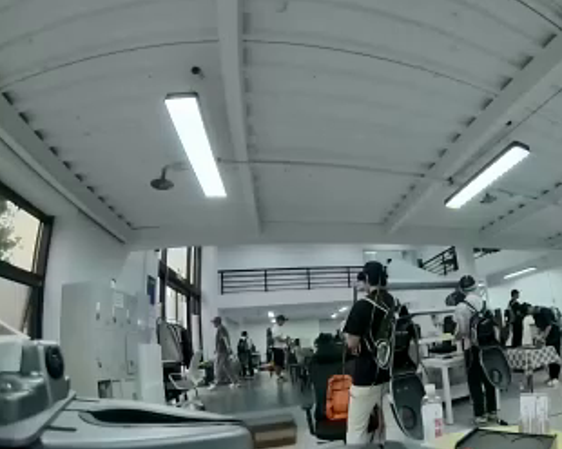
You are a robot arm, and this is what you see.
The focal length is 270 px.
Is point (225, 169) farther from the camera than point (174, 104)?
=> yes
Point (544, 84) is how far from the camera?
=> 1.36 m
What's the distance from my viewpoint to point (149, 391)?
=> 3.22 m
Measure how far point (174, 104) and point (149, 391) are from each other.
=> 3.26 m
